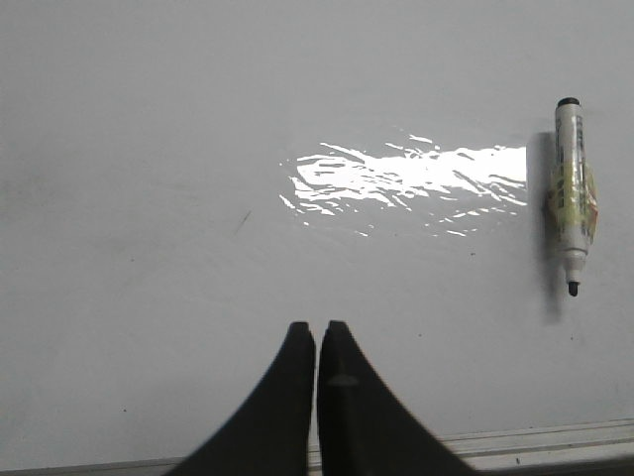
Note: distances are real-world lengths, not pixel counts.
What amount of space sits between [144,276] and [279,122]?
12.7cm

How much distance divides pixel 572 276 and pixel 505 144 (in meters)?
0.098

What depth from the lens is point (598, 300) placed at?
0.280 m

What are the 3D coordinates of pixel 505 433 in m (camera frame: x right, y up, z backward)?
(0.093, -0.107, -0.245)

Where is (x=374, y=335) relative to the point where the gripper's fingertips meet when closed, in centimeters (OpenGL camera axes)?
(3.1, -2.9, -14.4)

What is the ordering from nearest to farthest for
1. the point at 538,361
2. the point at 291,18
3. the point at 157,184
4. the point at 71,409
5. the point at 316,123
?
the point at 71,409
the point at 538,361
the point at 157,184
the point at 316,123
the point at 291,18

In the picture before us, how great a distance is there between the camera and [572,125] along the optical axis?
1.004 ft

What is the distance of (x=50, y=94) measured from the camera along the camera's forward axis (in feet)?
0.994

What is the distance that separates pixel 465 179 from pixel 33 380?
26.2 centimetres

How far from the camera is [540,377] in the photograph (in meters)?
0.259

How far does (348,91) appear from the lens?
33.0 centimetres

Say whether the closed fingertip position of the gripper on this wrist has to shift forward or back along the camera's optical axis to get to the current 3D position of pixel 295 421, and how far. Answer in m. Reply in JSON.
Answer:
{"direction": "back", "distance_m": 0.043}

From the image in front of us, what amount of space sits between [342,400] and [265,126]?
0.827 feet

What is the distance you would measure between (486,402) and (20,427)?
0.224m

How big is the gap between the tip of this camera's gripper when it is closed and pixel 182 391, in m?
0.149

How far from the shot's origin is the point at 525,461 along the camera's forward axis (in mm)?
240

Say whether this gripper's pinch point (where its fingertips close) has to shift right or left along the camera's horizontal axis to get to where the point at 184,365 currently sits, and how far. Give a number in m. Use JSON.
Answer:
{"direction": "left", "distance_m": 0.066}

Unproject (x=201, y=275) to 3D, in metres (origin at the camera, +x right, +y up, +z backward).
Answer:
(-0.064, -0.031, -0.269)

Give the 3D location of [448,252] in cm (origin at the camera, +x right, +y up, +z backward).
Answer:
(7.7, -2.0, -28.8)

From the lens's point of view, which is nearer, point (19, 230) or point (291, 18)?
point (19, 230)

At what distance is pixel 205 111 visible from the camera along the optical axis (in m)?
0.312

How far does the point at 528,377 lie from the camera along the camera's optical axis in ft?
0.847

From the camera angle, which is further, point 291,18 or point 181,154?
point 291,18

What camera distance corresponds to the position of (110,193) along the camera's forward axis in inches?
11.14

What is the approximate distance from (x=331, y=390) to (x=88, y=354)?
0.198m

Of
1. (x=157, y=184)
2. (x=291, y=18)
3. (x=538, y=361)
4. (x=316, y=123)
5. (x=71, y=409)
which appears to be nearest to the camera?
(x=71, y=409)
